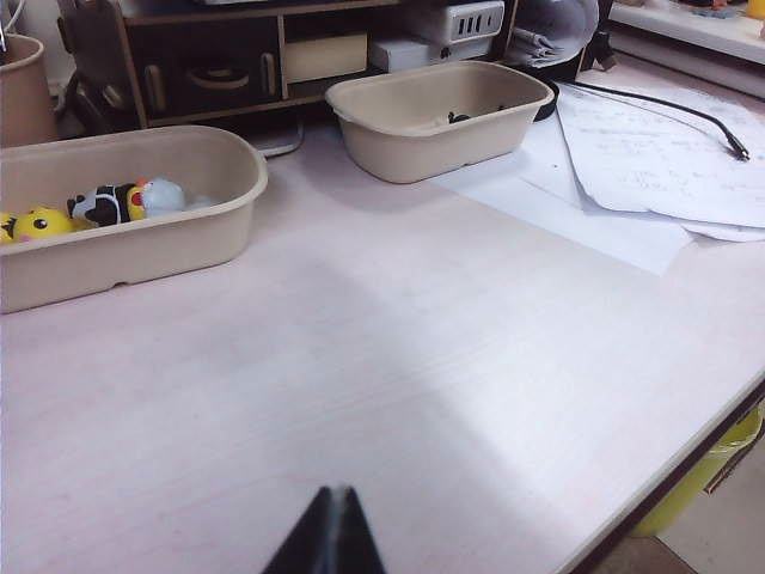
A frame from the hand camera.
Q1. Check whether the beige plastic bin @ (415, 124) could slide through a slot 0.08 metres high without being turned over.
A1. Yes.

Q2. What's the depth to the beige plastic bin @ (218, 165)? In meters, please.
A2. The depth is 0.361 metres.

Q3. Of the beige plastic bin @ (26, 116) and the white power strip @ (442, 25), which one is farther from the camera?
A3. The white power strip is farther.

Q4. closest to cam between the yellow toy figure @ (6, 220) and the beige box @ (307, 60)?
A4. The yellow toy figure.

